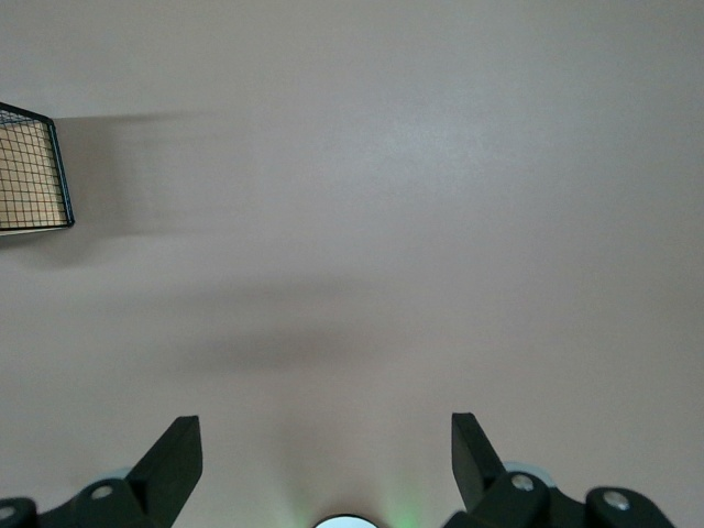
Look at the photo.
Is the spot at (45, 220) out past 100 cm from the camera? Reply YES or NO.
NO.
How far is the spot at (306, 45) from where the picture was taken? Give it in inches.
Around 23.4 in.
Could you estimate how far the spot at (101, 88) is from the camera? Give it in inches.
The camera is 23.9 in from the spot at (101, 88).
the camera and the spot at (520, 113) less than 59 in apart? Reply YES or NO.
YES.
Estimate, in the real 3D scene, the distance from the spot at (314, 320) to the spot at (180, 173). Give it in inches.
About 11.6 in apart.
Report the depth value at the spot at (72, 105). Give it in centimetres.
It's 61.1 cm away.
